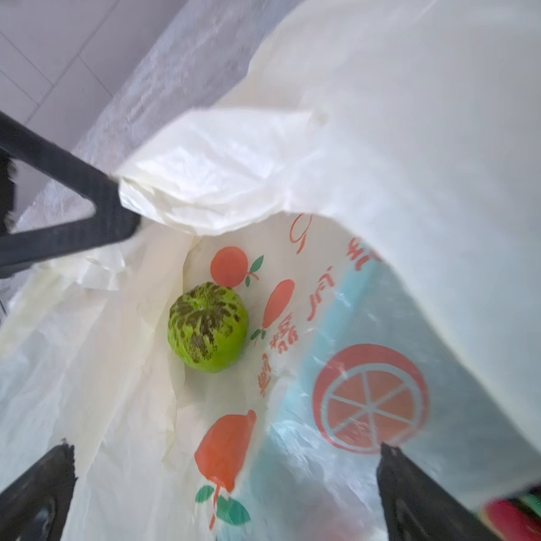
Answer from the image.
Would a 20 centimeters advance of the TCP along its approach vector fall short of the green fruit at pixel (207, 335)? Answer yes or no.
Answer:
no
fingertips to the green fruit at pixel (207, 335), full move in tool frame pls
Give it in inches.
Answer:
You'd move 0.7 inches left, 1.9 inches down and 4.8 inches forward.
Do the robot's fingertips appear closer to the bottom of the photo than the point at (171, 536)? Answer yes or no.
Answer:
No.
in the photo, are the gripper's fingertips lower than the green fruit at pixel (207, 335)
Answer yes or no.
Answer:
Yes.
